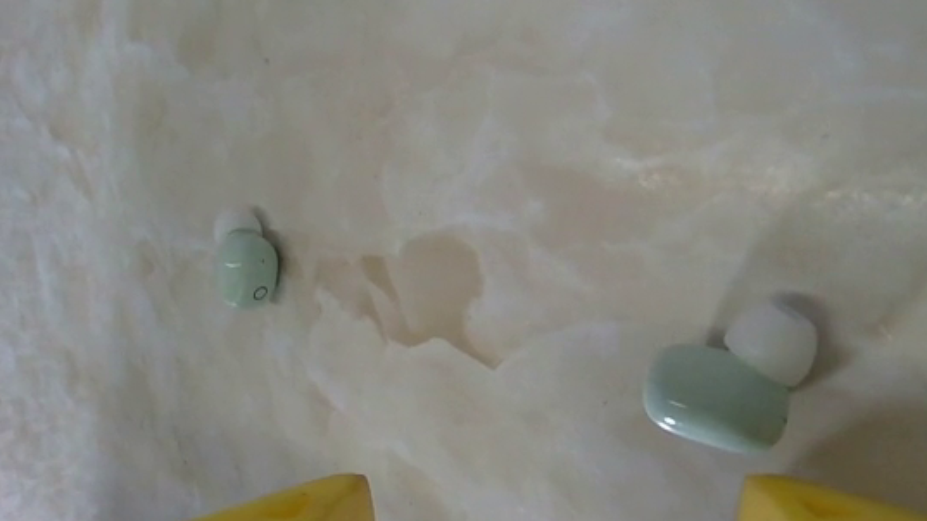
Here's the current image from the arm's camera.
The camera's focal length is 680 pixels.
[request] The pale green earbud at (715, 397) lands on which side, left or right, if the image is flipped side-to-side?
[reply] left
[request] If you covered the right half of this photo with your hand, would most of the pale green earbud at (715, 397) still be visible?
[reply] no
